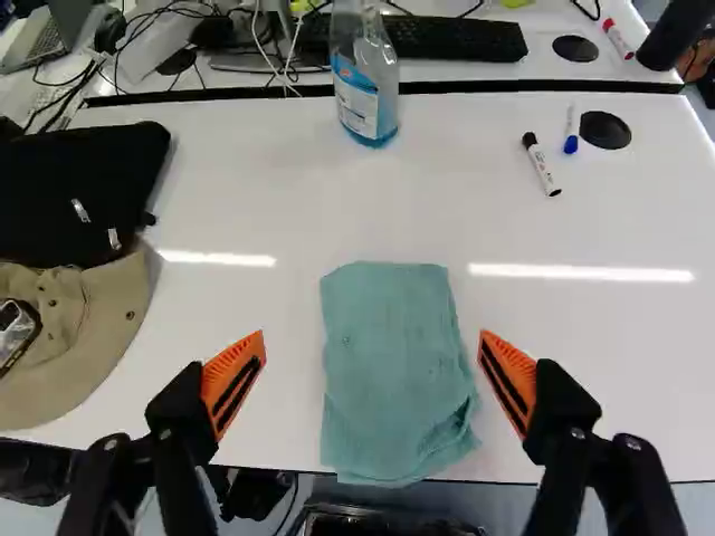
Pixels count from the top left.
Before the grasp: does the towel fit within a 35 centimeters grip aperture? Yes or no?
Yes
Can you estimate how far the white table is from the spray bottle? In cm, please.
21.0 centimeters
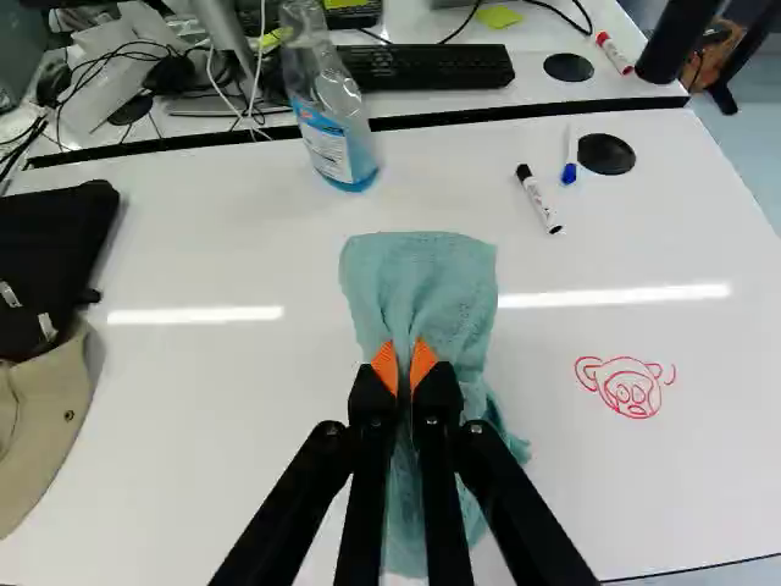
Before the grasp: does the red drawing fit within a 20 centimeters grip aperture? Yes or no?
Yes
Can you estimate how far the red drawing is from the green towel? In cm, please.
29.4 centimeters
